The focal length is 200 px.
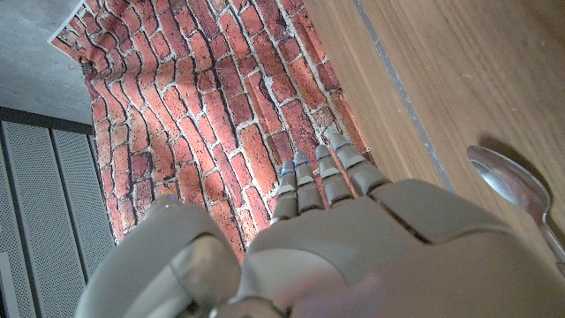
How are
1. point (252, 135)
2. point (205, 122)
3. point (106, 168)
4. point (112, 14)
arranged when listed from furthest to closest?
point (112, 14) → point (106, 168) → point (205, 122) → point (252, 135)

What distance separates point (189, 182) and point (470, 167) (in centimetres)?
64.5

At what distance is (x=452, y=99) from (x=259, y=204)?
43.9 centimetres

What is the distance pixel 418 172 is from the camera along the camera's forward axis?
0.318 m

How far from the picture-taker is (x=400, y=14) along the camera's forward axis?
0.218m

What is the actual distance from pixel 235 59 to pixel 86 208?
133.6 centimetres

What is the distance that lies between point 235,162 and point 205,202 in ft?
0.517

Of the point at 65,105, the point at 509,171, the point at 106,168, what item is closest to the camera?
the point at 509,171

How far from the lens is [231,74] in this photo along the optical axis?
614mm

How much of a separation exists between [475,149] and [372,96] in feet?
0.754

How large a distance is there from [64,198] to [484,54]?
68.62 inches

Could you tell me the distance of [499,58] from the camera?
141mm

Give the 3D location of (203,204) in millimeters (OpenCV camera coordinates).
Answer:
(-228, 113, 600)

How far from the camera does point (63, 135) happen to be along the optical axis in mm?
1252

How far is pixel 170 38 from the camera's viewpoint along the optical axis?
74.2 centimetres

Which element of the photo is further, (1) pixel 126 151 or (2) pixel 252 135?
(1) pixel 126 151

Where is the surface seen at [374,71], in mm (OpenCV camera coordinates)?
(161, -141, 328)

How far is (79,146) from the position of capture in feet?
4.321

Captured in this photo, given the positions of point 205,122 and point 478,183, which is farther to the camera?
point 205,122

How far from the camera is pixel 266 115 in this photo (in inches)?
22.05

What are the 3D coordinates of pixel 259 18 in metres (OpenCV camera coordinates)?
(-0.065, -0.451, 0.664)

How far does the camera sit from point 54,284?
98.7cm

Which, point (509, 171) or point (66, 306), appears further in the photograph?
point (66, 306)
